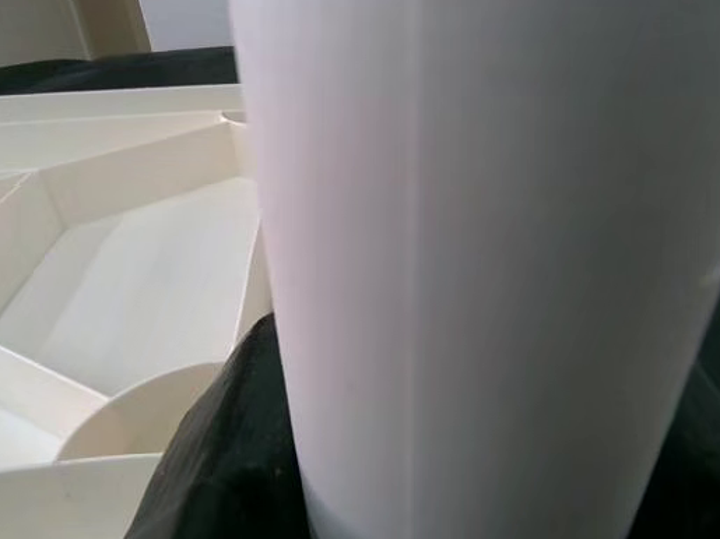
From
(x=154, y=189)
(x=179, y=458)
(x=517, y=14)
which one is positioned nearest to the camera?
(x=517, y=14)

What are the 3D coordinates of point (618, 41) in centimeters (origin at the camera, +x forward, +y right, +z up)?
(4.1, 1.9, 1.7)

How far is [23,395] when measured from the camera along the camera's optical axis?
181 mm

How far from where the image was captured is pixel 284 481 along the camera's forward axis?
5.9 cm

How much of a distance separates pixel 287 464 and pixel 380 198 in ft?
0.096

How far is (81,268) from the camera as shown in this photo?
269 millimetres

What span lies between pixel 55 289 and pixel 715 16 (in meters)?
0.271

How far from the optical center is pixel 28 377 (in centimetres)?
17.4

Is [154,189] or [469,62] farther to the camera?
[154,189]

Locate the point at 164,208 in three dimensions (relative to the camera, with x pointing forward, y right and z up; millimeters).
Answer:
(310, -105, 33)

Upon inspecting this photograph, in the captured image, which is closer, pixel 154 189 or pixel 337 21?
pixel 337 21

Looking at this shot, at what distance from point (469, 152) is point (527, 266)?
0.038 ft

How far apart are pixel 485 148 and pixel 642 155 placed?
0.042ft

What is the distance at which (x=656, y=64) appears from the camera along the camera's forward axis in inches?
1.62

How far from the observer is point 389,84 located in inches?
1.77

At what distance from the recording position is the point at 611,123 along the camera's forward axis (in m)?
0.043

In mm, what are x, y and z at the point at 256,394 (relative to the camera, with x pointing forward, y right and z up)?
(65, -11, -14)

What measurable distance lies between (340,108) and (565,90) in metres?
0.018

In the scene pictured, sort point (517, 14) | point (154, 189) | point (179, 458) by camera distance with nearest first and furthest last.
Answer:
point (517, 14) → point (179, 458) → point (154, 189)

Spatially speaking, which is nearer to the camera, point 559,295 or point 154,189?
point 559,295

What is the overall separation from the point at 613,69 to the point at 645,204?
0.012 m

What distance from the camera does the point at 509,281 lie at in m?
0.051

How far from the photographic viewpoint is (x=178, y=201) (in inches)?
12.40
